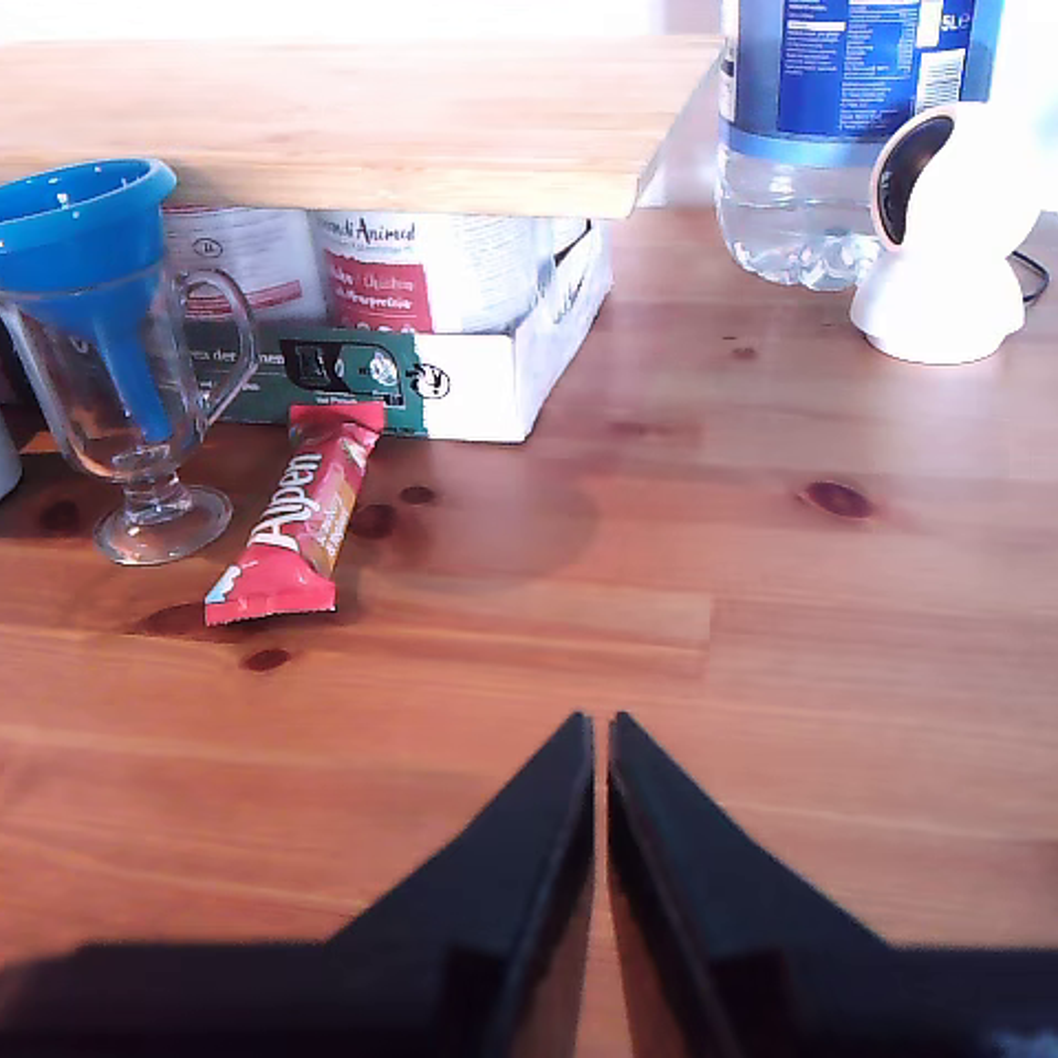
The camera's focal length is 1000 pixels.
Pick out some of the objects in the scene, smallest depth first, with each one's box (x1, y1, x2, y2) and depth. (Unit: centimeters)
- red snack bar: [205, 401, 386, 626], 37.6 cm
- white labeled can: [313, 212, 551, 333], 44.8 cm
- white labeled can: [163, 205, 326, 322], 47.1 cm
- white security camera: [851, 101, 1038, 364], 47.2 cm
- black round object: [875, 115, 954, 245], 50.0 cm
- large water bottle: [716, 0, 1003, 291], 53.9 cm

